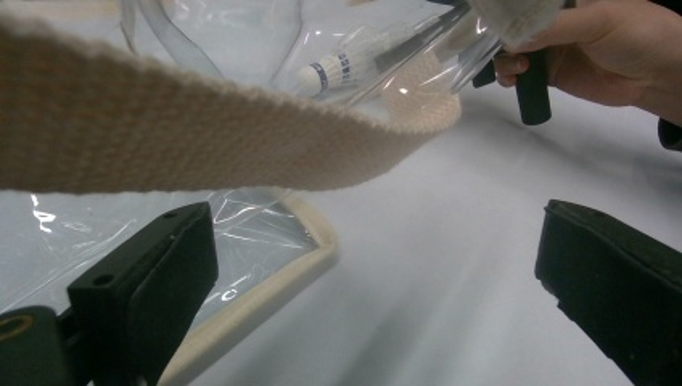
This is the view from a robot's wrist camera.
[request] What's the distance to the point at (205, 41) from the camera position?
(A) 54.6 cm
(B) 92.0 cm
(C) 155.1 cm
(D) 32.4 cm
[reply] D
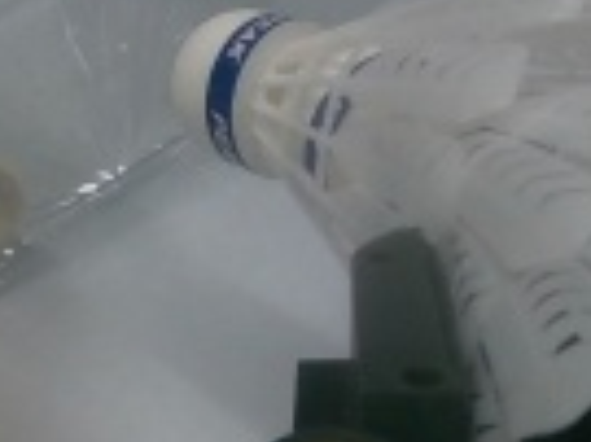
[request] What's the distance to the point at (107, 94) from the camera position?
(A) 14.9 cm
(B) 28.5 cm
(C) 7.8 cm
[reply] B
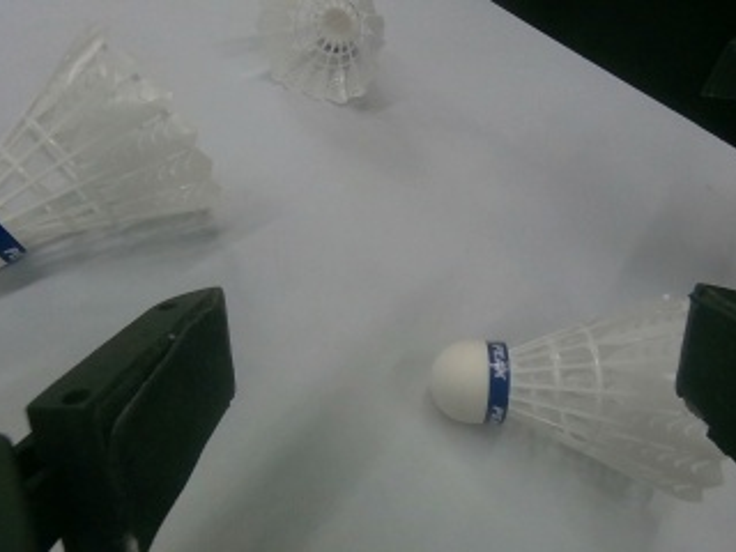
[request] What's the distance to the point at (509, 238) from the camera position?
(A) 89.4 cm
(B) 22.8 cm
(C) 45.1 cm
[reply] B
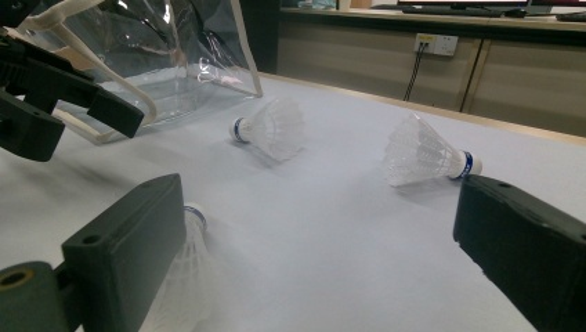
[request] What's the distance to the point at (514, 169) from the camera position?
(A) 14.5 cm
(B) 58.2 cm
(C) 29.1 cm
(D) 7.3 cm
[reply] C
